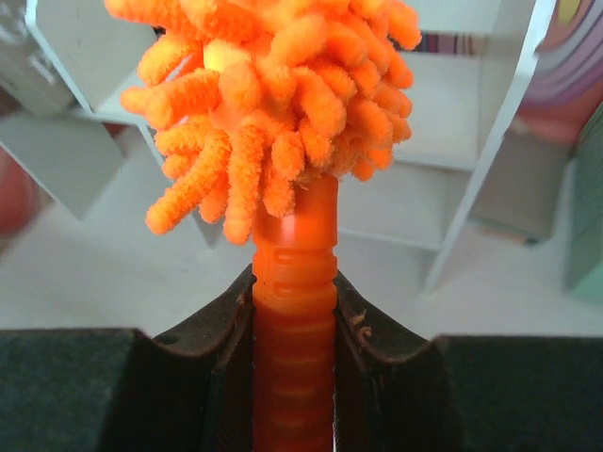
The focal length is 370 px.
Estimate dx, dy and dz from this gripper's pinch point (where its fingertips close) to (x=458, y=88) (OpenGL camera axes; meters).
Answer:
(0.149, 0.150, -0.197)

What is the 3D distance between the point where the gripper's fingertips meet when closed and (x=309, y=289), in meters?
0.05

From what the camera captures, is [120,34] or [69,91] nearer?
[69,91]

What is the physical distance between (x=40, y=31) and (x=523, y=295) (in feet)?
1.95

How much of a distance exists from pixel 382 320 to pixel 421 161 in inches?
9.67

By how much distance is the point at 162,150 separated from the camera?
9.5cm

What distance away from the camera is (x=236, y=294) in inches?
4.25

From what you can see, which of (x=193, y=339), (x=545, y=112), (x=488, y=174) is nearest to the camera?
(x=193, y=339)

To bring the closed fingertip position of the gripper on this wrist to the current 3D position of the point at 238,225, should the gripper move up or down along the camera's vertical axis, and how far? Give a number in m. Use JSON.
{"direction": "up", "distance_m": 0.018}

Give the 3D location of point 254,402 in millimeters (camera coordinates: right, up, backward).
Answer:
(-13, -48, -102)

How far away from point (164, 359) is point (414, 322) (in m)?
0.47

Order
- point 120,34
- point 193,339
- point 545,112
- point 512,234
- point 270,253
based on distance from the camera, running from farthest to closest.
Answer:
1. point 545,112
2. point 512,234
3. point 120,34
4. point 270,253
5. point 193,339

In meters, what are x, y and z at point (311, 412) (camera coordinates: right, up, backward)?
(0.003, -0.049, -0.100)

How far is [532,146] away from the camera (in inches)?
24.30

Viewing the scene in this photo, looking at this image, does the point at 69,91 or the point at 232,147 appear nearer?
the point at 232,147

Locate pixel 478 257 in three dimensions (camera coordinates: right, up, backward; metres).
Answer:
(0.249, -0.039, -0.521)

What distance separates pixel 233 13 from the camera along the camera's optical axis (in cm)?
8.1

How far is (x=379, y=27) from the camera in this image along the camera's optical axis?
0.10 meters

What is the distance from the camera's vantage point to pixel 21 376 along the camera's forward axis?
0.105ft

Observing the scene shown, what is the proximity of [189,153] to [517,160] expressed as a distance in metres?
0.64

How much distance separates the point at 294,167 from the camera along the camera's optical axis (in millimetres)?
84

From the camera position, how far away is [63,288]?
55.1cm

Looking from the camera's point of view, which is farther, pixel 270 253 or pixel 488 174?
pixel 488 174

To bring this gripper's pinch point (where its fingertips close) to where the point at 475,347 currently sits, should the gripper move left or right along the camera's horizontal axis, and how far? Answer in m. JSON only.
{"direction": "right", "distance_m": 0.018}

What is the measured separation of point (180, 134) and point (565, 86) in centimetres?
71.5

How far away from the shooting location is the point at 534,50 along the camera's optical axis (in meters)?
0.23

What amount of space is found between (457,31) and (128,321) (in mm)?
522
